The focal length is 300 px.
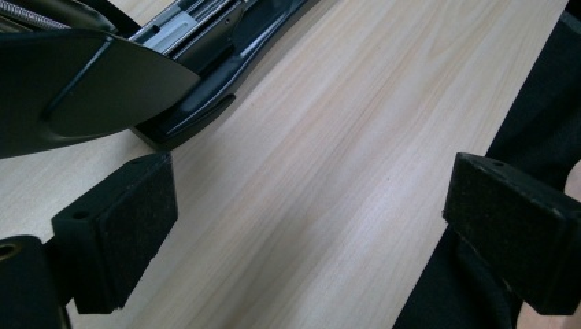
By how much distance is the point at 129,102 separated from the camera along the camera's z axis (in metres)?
0.102

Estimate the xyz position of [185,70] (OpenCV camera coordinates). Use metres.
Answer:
(-0.041, -0.037, 0.118)

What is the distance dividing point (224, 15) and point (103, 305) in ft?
0.403

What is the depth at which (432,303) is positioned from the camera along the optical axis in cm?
18.3

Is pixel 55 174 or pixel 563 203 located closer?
pixel 563 203

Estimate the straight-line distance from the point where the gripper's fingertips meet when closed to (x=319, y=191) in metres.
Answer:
0.053

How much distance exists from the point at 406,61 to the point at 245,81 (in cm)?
10.8

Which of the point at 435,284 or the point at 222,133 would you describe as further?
the point at 435,284

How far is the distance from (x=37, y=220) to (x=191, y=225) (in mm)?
70

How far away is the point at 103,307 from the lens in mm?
64

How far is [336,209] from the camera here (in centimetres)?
16.3

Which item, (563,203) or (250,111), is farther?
(250,111)

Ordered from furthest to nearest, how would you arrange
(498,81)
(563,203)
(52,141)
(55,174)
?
(498,81)
(55,174)
(52,141)
(563,203)

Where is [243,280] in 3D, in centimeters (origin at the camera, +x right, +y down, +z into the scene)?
(-2.3, 5.7, 14.6)

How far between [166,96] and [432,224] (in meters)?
0.153

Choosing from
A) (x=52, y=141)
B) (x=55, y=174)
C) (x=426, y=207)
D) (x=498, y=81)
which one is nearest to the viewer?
(x=52, y=141)

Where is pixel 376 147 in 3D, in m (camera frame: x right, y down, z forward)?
(0.052, -0.010, 0.176)

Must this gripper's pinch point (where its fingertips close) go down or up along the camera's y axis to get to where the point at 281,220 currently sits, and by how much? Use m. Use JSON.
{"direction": "down", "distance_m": 0.023}

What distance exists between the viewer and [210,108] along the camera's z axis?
6.12 inches

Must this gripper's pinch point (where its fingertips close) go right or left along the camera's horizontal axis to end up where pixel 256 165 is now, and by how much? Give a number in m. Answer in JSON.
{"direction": "left", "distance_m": 0.028}

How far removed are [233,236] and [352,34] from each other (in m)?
0.148

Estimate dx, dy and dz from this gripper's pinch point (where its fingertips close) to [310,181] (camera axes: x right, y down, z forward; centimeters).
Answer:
(0.1, 0.3, 5.2)

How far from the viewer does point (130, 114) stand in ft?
0.353

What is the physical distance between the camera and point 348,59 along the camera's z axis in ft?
0.623

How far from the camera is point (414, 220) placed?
16.8 centimetres

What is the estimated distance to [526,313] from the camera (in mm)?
171

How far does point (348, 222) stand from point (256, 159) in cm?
6.1
